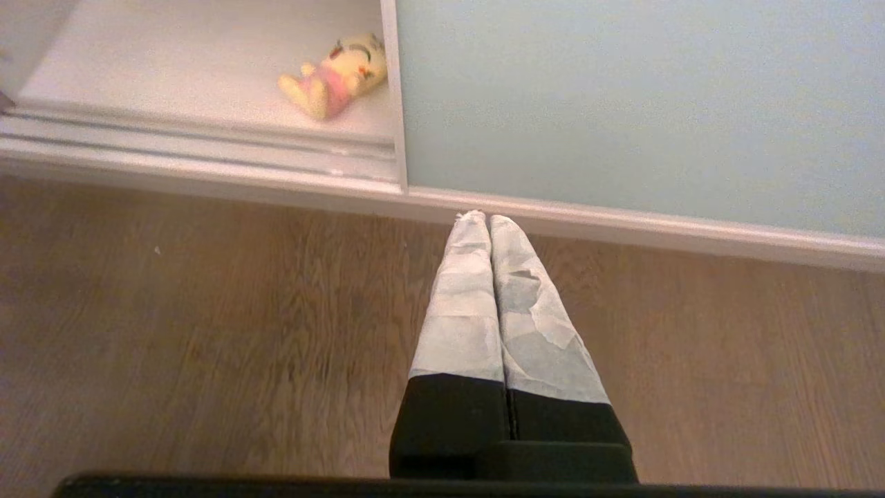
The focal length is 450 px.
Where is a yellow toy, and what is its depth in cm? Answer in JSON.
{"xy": [336, 76], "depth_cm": 68.5}
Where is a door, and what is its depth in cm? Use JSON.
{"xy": [621, 104], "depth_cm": 48.4}
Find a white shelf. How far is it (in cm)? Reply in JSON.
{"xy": [172, 63], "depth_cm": 76.0}
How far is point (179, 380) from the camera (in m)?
0.64
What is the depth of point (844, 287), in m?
0.75
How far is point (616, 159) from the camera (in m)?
0.57
